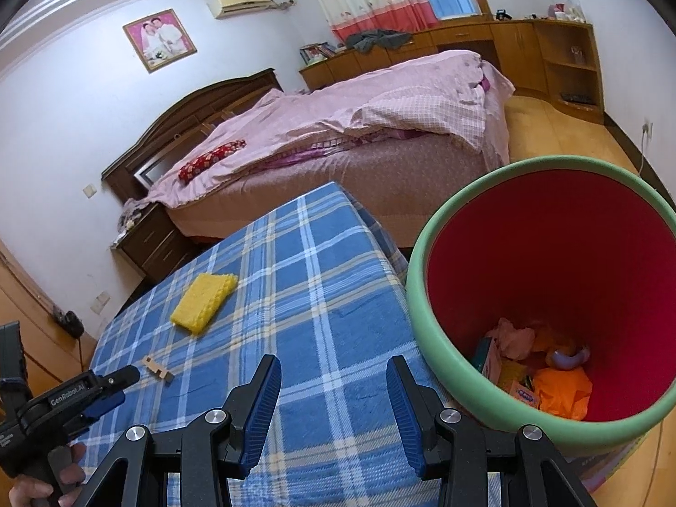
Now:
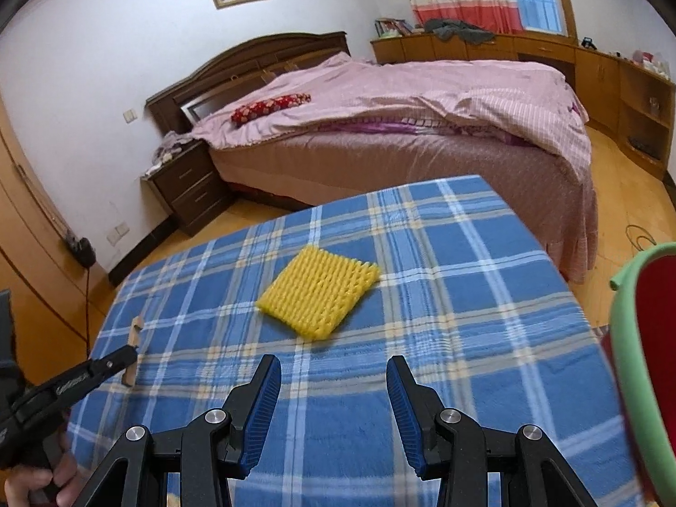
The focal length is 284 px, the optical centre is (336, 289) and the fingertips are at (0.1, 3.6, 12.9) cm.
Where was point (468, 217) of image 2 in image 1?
[309, 220]
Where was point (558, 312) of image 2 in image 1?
[358, 268]
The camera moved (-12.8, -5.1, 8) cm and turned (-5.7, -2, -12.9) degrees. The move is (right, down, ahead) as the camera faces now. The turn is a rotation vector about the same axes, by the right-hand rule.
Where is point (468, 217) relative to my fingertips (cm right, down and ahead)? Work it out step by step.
Same point in image 1: (309, 220)
Lens distortion: too large to triangulate
Depth ~ 25.0 cm
Right of the camera ~ 13.0 cm
Down from the camera ~ -7.0 cm
Offset = (right, down, depth) - fingertips = (13.0, -7.0, 25.0) - (0.1, 3.6, 12.9) = (12.9, -10.6, 12.1) cm
Is that point where the fingertips would close? no
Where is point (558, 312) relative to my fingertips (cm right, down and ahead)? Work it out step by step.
Same point in image 1: (358, 268)
Lens distortion: too large to triangulate
Depth ~ 15.8 cm
Right of the camera ~ 16.2 cm
Down from the camera ~ 1.7 cm
Offset = (right, down, depth) - fingertips = (16.2, 1.7, 15.8) - (0.1, 3.6, 12.9) = (16.1, -1.9, 2.9) cm
Is that point where the fingertips would close? no
